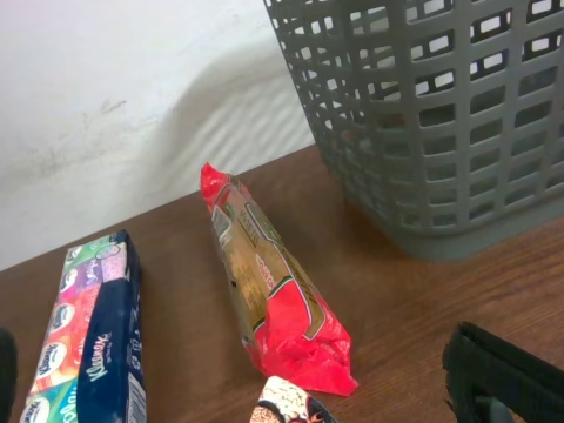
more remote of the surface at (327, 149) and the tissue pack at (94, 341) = surface at (327, 149)
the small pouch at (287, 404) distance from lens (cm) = 21
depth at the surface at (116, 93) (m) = 0.52
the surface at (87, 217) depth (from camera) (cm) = 58
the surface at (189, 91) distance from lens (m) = 0.56
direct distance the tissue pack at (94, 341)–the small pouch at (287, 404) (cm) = 17
